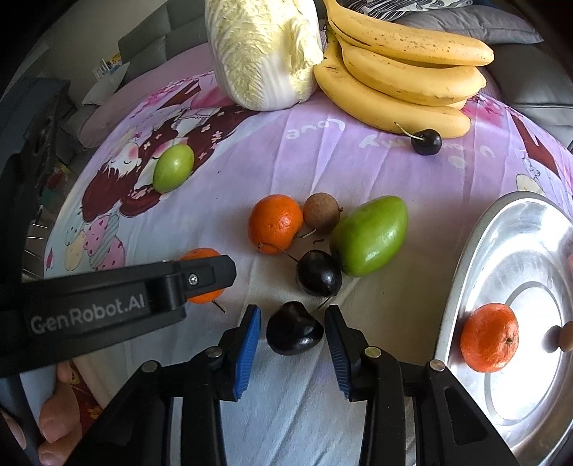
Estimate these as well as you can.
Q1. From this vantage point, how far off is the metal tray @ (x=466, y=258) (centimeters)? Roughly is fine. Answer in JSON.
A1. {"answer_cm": 9}

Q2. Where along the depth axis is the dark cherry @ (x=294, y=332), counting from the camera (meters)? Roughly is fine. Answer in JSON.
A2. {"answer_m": 0.10}

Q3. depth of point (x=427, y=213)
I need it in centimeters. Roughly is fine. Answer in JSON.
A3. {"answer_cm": 13}

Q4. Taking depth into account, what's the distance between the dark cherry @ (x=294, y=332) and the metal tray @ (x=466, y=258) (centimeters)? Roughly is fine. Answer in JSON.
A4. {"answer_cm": 10}

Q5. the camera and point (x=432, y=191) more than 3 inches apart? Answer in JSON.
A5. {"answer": true}

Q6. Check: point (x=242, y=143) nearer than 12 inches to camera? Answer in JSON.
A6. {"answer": true}

